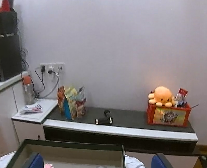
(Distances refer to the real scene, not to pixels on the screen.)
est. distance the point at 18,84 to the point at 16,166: 1.08 m
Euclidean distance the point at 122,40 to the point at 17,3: 1.05 m
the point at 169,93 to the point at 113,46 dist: 0.56 m
